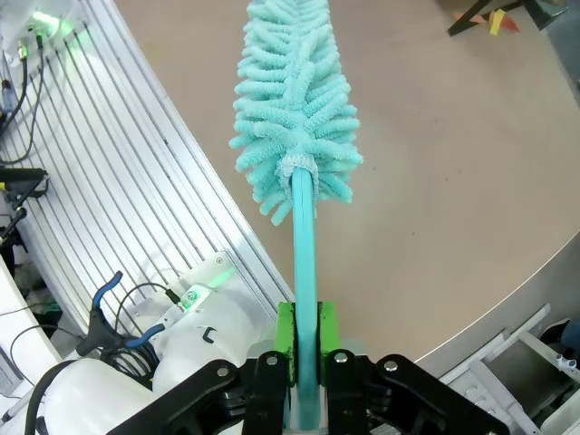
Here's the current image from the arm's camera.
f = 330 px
**Can you tell how far the flat stiff handle @ (305,263) is from the camera? (in inches) Tell me briefly.**
Looks like 5.2 in.

**From where this photo was taken, how far away is point (173,167)? (in inches) Tell me briefly.**
Approximately 21.9 in.

**closer one? point (375,161) / point (156,176)
Tell me briefly.**
Point (375,161), I think.

**Judging from the image, how far is point (375,161) from the flat stiff handle @ (305,263)? (in inches) Tell me briefly.**
Around 12.2 in, point to point.

**Camera distance of point (191,94)? (in inches) Tell me briefly.**
Point (191,94) sits about 16.4 in away.

**Less than 40 in between the lens and point (129,232)? Yes or no?**
Yes.

**Work out how far point (305,105) is from the camera's viewpoint. (in inches) Tell me briefly.**
It's about 6.1 in away.

**What's the range from the camera to point (494,40)? (in inches) Tell me briefly.**
Its depth is about 13.8 in.

